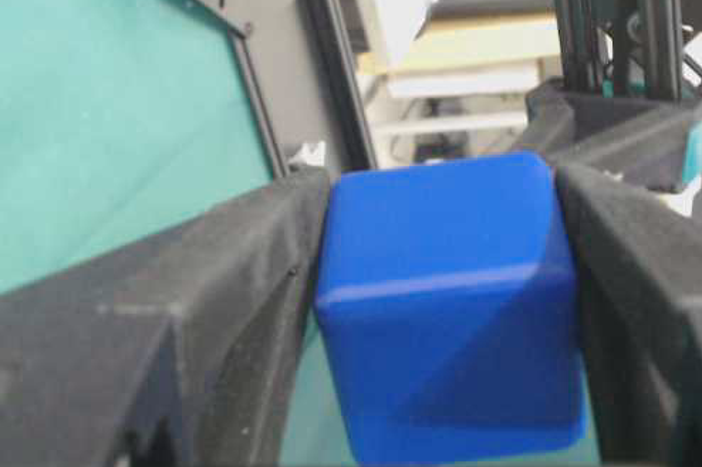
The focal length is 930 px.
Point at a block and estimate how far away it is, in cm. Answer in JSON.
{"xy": [448, 308], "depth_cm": 13.4}
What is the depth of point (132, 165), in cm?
55.3
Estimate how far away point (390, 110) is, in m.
2.02
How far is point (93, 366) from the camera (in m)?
0.08
